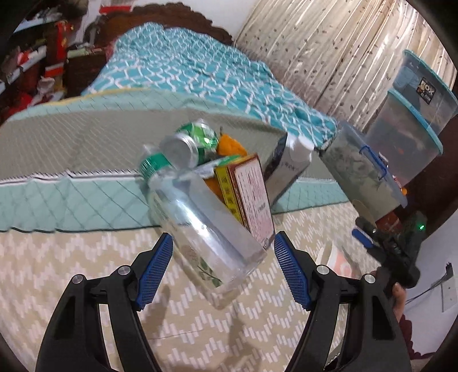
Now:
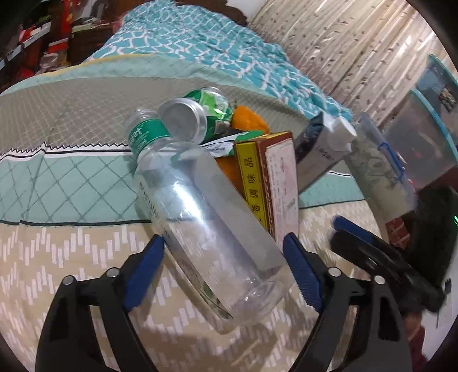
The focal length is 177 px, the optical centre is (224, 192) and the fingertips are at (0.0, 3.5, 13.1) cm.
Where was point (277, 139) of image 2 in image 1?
[244, 162]
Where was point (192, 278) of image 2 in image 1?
[195, 265]
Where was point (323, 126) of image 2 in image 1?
[285, 146]
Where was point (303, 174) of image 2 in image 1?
[275, 183]
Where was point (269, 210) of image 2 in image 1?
[242, 211]
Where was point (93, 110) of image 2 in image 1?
[105, 141]
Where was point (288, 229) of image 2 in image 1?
[262, 225]
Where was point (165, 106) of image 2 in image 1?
[164, 141]
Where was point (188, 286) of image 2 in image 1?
[191, 271]
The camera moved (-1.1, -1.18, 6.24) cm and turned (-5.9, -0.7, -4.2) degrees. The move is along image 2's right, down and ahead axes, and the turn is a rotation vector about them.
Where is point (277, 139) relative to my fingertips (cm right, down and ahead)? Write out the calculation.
In image 1: (244, 162)
Lens distortion: too large to triangulate
Depth by eye ≈ 11.9 cm
Right of the camera ≈ 3.8 cm
Down from the camera ≈ -3.8 cm
From the fingertips = (right, down, depth) - fingertips = (3.8, -3.8, 11.9) - (0.0, 3.5, 13.1) = (3.8, -7.3, -1.2) cm
Between the fingers? no
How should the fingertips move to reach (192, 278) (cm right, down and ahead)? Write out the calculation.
In image 1: (195, 265)
Lens distortion: too large to triangulate
Depth by eye ≈ 9.9 cm
Right of the camera ≈ -2.0 cm
Down from the camera ≈ 5.3 cm
From the fingertips = (right, down, depth) - fingertips = (-2.0, 5.3, 9.9) - (0.0, 3.5, 13.1) = (-2.0, 1.8, -3.2) cm
Between the fingers? maybe
